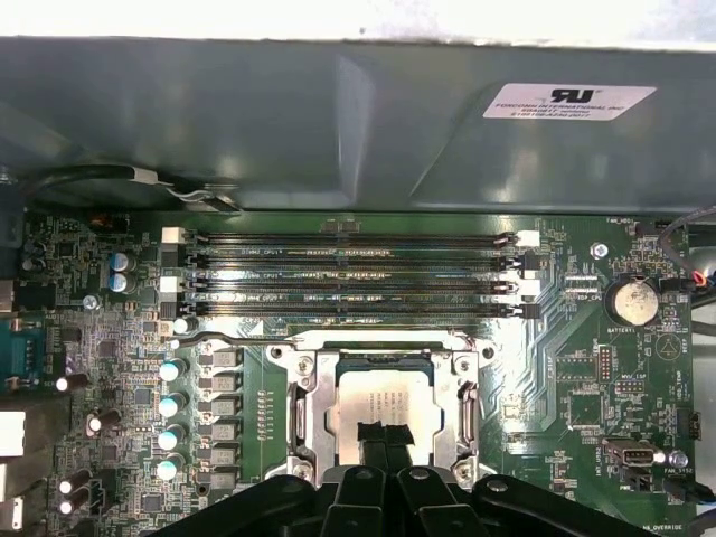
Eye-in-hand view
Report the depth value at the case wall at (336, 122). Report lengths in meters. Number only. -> 0.104
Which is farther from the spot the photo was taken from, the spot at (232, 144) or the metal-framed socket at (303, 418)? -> metal-framed socket at (303, 418)
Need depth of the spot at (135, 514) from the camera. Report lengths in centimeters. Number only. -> 19.4
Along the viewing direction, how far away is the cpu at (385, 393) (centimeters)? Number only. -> 19.1
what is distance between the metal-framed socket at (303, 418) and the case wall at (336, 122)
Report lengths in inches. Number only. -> 5.2
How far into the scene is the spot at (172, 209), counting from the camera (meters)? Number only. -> 0.201
